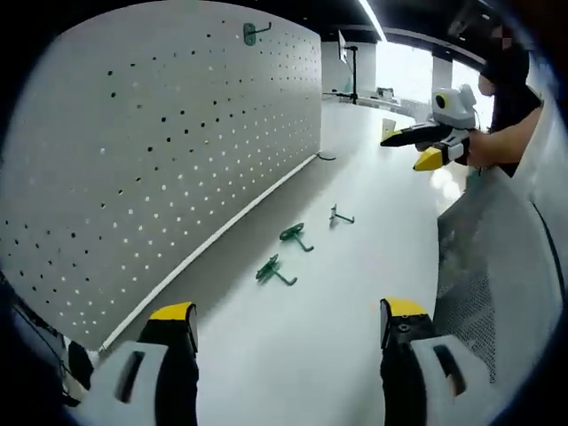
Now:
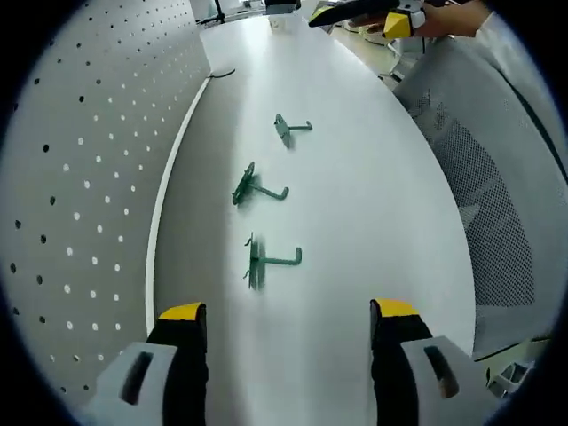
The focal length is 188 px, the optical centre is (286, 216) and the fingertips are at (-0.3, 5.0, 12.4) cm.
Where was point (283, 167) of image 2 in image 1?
[320, 236]
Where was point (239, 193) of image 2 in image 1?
[285, 234]
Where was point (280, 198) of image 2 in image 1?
[305, 250]
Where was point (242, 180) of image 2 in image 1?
[291, 229]
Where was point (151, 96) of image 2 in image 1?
[259, 142]
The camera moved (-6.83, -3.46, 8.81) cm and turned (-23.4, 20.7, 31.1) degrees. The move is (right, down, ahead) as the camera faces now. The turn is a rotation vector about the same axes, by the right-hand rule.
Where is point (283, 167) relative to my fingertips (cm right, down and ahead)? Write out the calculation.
In image 1: (320, 236)
Lens distortion: small
Corrected for the turn = (320, 236) rotated by (23.4, -20.7, -31.1) degrees = (238, 158)
Parallax in x = 238 - 283 = -45 px
Pixels from centre = 238 - 286 = -48 px
Depth = (focal length · move right - pixels from centre · move ahead) / parallax = (188 · (-6.83) - (-48) · 8.81) / (-45) = (-1284.04 - (-422.88)) / (-45) = -861.16 / (-45) = 19.1 cm
Right of the camera ≈ -0.4 cm
Down from the camera ≈ -5.1 cm
Offset = (right, down, depth) - fingertips = (-0.4, -5.1, 19.1) - (-0.3, 5.0, 12.4) = (-0.1, -10.1, 6.7) cm
Between the fingers? no
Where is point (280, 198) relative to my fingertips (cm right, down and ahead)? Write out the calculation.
In image 1: (305, 250)
Lens distortion: small
Corrected for the turn = (305, 250) rotated by (23.4, -20.7, -31.1) degrees = (232, 179)
Parallax in x = 232 - 280 = -48 px
Pixels from centre = 232 - 286 = -54 px
Depth = (focal length · move right - pixels from centre · move ahead) / parallax = (188 · (-6.83) - (-54) · 8.81) / (-48) = (-1284.04 - (-475.74)) / (-48) = -808.3 / (-48) = 16.8 cm
Right of the camera = (x - centre x) · depth / focal length = (280 - 286) · 16.8 / 188 = -0.5 cm
Down from the camera = (y - centre y) · depth / focal length = (198 - 216) · 16.8 / 188 = -1.6 cm
Offset = (right, down, depth) - fingertips = (-0.5, -1.6, 16.8) - (-0.3, 5.0, 12.4) = (-0.2, -6.6, 4.4) cm
Between the fingers? no
